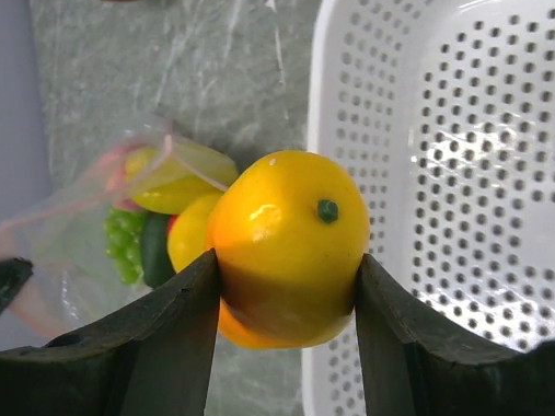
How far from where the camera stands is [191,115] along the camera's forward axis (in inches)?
18.58

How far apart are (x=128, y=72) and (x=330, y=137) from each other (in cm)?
37.5

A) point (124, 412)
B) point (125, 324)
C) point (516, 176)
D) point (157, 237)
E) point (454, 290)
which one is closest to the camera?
point (124, 412)

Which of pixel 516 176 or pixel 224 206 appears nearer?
pixel 224 206

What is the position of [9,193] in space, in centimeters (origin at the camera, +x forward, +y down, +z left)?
(70.1, -2.3, 42.4)

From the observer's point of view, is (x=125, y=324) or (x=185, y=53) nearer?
(x=125, y=324)

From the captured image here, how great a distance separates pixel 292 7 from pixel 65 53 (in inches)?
17.08

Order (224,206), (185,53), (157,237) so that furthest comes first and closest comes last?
(185,53) → (157,237) → (224,206)

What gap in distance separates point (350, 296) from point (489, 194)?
0.186 meters

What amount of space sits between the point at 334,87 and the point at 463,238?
0.133 m

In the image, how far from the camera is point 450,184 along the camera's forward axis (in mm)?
292

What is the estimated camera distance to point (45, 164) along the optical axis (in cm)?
74.3

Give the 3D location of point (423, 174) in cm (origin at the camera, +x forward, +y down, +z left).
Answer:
(30.3, -2.4, -10.5)

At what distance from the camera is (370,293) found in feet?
0.348

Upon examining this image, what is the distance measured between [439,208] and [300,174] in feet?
0.663

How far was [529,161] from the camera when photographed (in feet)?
0.836

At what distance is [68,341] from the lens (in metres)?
0.076

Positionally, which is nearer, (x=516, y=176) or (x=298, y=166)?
(x=298, y=166)

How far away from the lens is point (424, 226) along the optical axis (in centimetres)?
30.4

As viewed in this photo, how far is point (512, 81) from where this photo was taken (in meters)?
0.262

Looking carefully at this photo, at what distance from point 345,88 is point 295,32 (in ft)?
0.435

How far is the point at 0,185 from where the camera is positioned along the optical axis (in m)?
0.694

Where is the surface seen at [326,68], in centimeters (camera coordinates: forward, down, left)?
(25.6, -8.3, -3.0)
